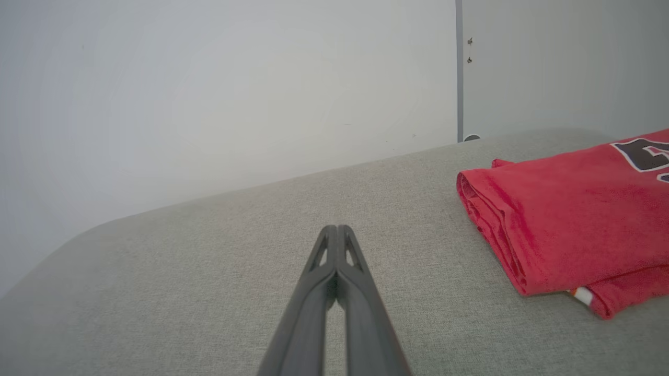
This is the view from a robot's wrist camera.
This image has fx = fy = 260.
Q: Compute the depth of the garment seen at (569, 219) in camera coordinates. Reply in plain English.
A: In this image, the depth of the garment seen at (569, 219) is roughly 8.1 in.
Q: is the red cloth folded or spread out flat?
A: The red cloth is folded.
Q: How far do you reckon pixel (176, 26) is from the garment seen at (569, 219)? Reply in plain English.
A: Taking depth into account, pixel (176, 26) and the garment seen at (569, 219) are 27.6 in apart.
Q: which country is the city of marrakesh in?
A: morocco
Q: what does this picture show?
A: a gripper with its pointed fingers together over a plain grey surface, with a piece of red fabric on the right and a pale wall behind.
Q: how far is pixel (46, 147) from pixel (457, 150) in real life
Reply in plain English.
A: The actual distance between pixel (457, 150) and pixel (46, 147) is close to 41.3 in.
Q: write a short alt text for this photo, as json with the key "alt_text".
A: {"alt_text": "gripper fingers over a grey surface with folded red fabric to the right"}
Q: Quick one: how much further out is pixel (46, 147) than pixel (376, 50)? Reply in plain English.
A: The depth gap between pixel (376, 50) and the farther pixel (46, 147) is 6.5 in.
